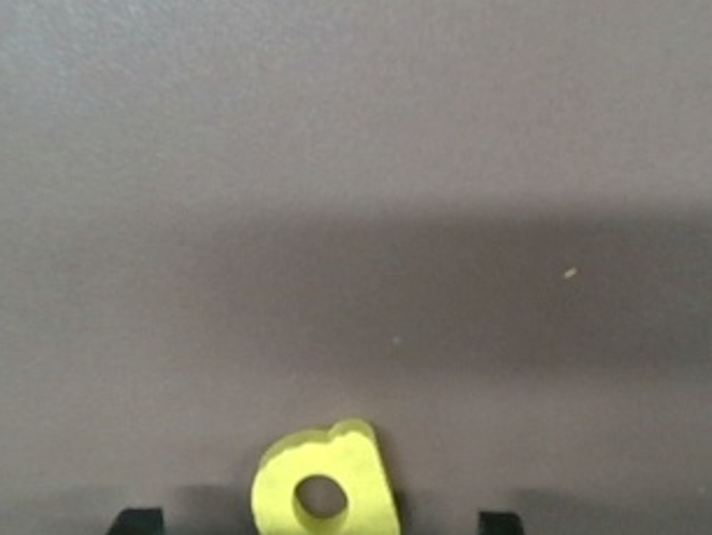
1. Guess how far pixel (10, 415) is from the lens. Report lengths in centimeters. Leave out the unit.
17.2
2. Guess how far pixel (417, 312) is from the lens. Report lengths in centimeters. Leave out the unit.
16.5
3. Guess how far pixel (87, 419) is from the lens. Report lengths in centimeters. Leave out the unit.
17.2
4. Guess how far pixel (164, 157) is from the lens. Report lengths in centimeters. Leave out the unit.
16.2
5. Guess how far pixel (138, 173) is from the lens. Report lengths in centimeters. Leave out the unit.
16.3
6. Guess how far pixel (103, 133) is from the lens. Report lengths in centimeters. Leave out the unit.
16.2
